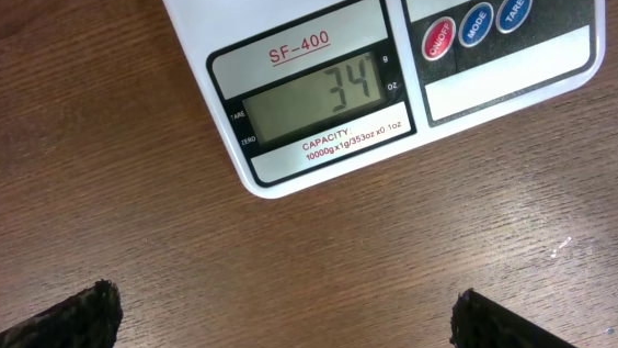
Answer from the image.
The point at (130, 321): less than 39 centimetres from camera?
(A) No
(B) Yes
(B) Yes

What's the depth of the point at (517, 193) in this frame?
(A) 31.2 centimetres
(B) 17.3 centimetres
(B) 17.3 centimetres

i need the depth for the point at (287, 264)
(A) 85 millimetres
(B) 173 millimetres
(B) 173 millimetres

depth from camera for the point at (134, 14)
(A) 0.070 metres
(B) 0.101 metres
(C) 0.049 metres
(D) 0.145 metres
(D) 0.145 metres

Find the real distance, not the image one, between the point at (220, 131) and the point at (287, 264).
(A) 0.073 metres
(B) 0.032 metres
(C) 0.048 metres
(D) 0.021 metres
(A) 0.073 metres

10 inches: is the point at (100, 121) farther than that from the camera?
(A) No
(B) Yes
(A) No

